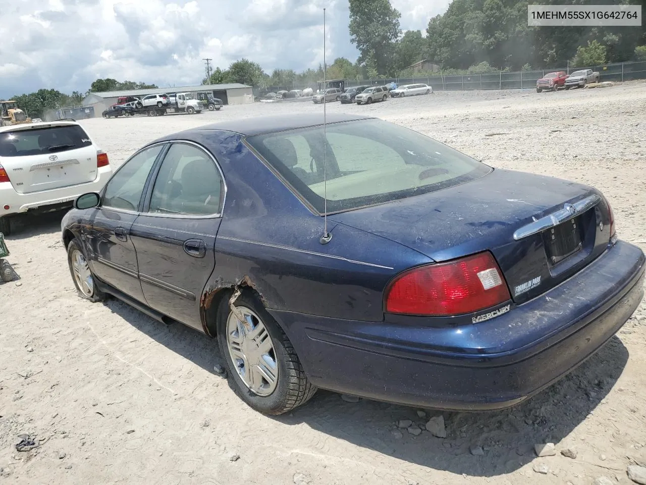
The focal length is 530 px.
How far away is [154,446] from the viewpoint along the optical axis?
2.98 metres

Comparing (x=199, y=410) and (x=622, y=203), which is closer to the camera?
(x=199, y=410)

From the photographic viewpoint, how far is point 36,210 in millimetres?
8258

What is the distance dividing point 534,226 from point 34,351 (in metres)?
3.91

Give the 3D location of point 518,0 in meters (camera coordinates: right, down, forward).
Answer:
(27.86, -34.56, 76.31)

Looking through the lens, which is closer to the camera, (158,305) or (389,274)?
(389,274)

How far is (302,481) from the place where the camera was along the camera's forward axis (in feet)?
8.39

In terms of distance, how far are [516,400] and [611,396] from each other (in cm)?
97

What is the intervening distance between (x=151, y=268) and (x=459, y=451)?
2.33 m

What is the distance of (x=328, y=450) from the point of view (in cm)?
276

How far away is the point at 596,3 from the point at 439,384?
70.0 m

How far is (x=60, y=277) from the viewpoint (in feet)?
20.3

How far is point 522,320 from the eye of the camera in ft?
7.58

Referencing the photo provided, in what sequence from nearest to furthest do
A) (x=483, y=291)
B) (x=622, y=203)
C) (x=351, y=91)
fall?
(x=483, y=291) < (x=622, y=203) < (x=351, y=91)

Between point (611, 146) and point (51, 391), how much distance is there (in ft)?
32.6

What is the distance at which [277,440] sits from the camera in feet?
9.50

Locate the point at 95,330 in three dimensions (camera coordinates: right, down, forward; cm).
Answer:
(-196, 76, 461)

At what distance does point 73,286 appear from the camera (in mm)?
5836

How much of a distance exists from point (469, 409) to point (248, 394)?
141cm

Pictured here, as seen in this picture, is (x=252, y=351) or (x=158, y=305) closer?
(x=252, y=351)

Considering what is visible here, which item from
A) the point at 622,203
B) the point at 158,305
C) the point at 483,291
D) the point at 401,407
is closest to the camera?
the point at 483,291

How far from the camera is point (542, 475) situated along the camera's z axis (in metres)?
2.41

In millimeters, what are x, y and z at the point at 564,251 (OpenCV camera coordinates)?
(1194, 46, 2643)
